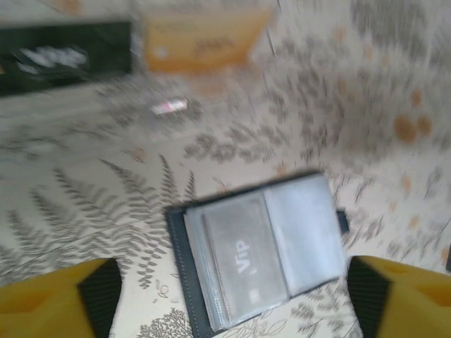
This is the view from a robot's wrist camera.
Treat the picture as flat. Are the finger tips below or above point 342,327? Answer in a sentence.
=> The finger tips appear above point 342,327 in the picture.
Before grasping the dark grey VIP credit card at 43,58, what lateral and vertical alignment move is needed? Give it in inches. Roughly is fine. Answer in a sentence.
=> Go 4 inches left and 2 inches up.
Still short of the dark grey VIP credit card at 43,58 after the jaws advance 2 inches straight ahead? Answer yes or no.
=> Yes.
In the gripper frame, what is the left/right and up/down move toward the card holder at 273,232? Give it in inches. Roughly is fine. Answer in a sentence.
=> It's 1 inch right and 3 inches down.
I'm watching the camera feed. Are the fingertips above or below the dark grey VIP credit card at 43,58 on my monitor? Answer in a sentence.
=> The fingertips appear below the dark grey VIP credit card at 43,58 in the frame.
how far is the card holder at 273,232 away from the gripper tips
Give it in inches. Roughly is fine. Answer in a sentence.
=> That's about 6 inches.
